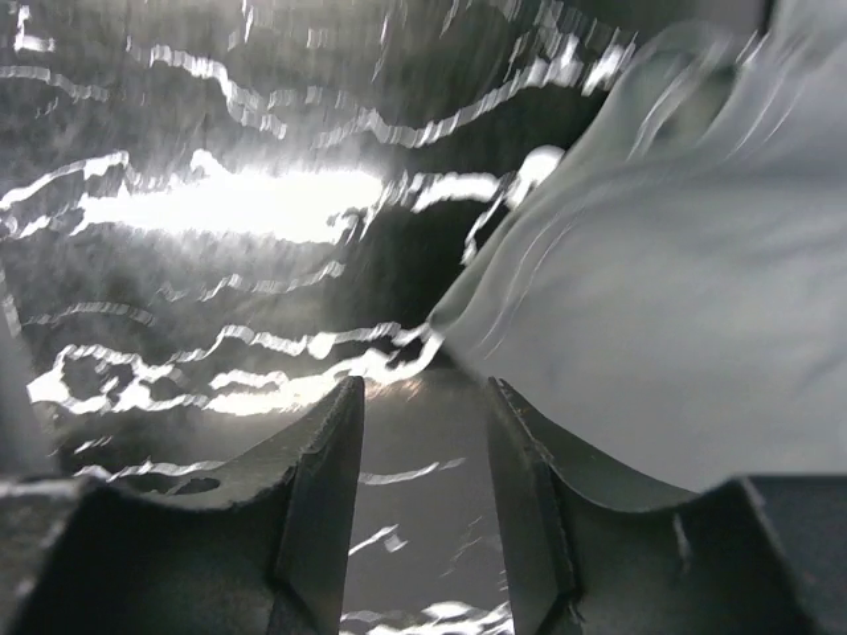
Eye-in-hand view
Input: How far do I need to slide sideways to line up with the grey cloth located at (657, 296)?
Output: About 3.2 inches right, I think.
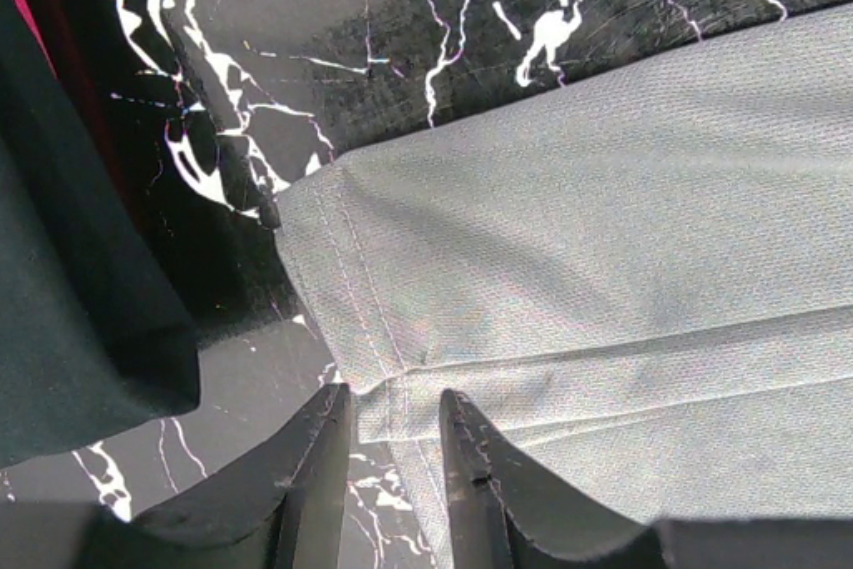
Input: How far do I need to slide sideways to line up with the cloth located at (660, 260)?
Output: About 2.9 inches right, I think.
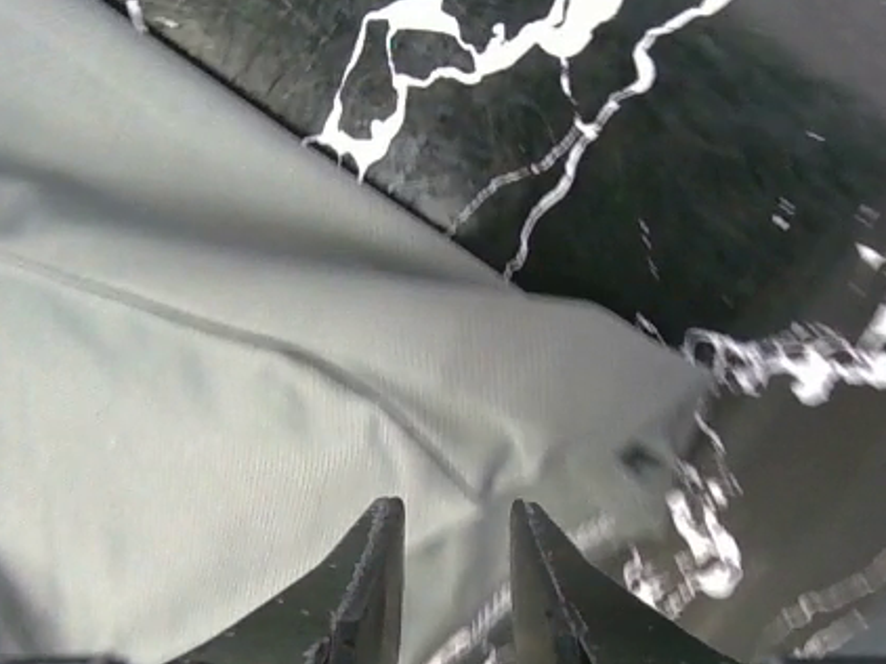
Input: How far do I need to slide sideways to line up with the grey cloth located at (116, 349)?
Output: About 3.4 inches left, I think.
